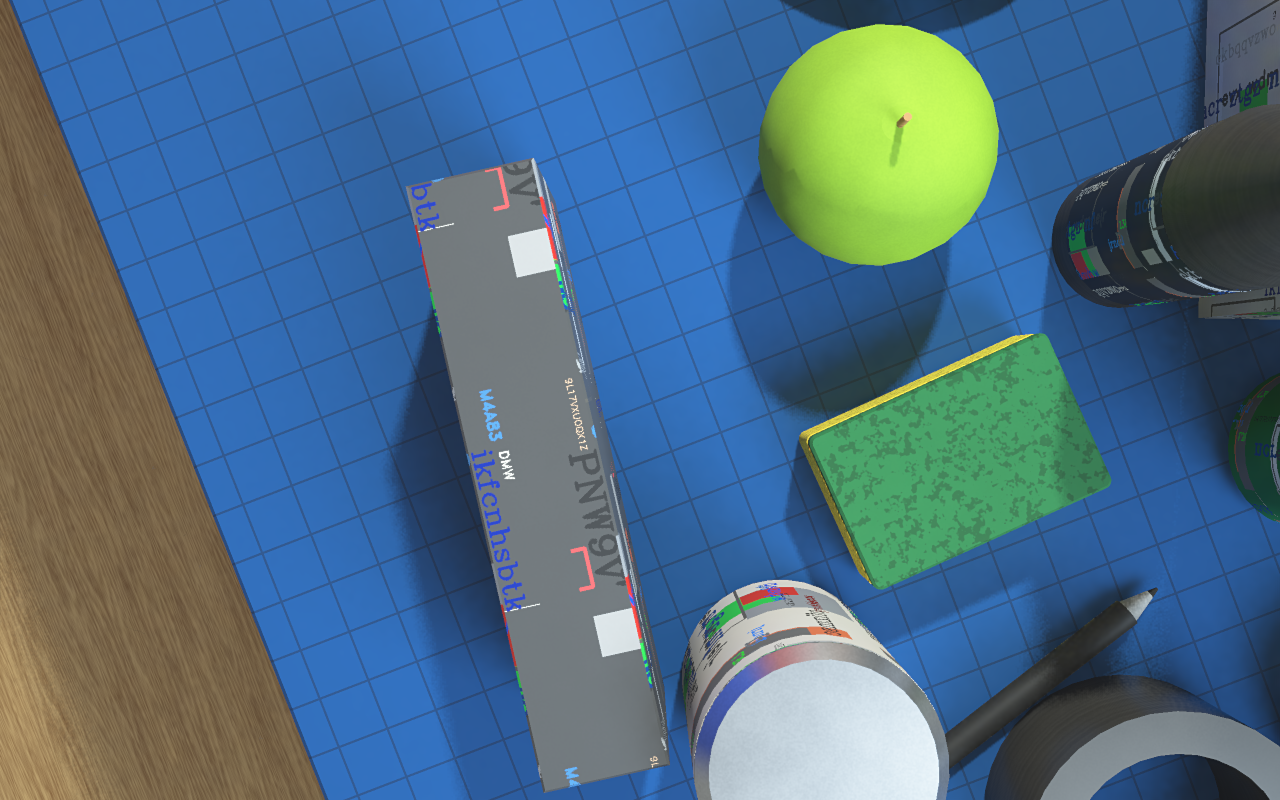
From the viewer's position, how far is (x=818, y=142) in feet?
1.208

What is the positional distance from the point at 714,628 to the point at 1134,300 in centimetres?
18.8

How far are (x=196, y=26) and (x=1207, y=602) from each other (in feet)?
1.447

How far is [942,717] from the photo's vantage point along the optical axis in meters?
0.440

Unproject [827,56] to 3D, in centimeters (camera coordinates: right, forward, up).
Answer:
(6.1, 37.4, 11.1)

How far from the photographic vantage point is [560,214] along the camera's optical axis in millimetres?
436

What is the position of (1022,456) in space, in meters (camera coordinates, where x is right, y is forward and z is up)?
(0.135, 0.408, -0.020)

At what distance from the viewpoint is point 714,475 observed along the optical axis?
43.9 centimetres

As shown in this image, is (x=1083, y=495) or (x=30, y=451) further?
(x=30, y=451)

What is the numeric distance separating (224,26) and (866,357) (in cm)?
27.3

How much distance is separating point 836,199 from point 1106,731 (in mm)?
202

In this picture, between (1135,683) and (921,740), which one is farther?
(1135,683)

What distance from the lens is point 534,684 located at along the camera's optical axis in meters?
0.350

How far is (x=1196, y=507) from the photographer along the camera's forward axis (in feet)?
1.439

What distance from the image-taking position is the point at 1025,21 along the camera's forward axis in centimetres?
43.5

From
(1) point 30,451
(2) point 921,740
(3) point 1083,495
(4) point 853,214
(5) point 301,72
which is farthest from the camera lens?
(1) point 30,451

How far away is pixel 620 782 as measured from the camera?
1.448ft
